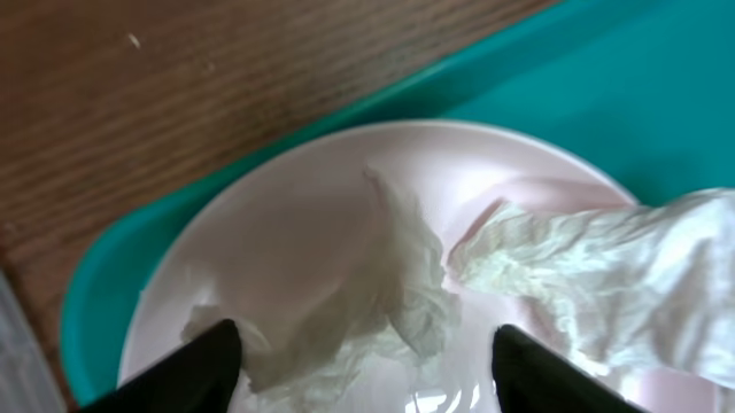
- Say the depth of the surface at 420,184.
- ~116 mm
- Could you figure out which of the surface at 561,204 and the surface at 80,187 is farther away?
- the surface at 80,187
- What's the distance from my viewpoint to the surface at 179,248?
- ~108 mm
- Estimate the distance between the camera and the surface at 546,257.
- ~109 mm
- distance camera the surface at 647,367
- ~98 mm
